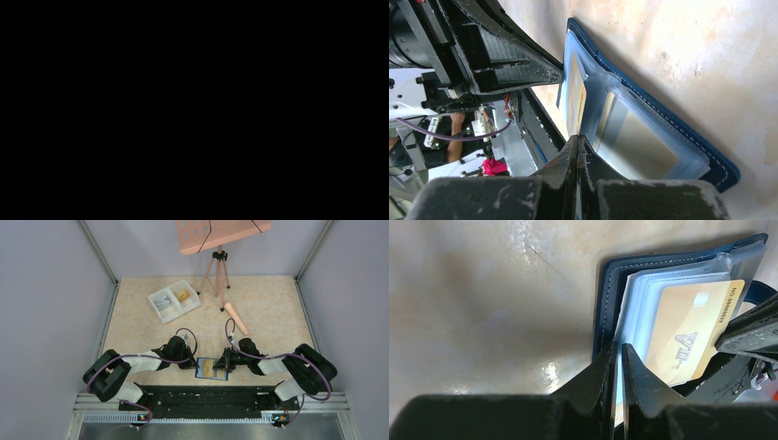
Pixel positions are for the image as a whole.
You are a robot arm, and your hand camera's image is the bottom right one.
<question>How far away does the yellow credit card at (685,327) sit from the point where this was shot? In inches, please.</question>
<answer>6.1 inches</answer>
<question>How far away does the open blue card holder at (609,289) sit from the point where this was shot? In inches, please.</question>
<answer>4.9 inches</answer>
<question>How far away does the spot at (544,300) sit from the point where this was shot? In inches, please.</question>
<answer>4.5 inches</answer>
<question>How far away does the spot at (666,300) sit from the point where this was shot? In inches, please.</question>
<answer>5.3 inches</answer>
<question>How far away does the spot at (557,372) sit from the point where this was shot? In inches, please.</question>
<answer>5.5 inches</answer>
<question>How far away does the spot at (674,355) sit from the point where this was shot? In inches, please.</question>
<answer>6.6 inches</answer>
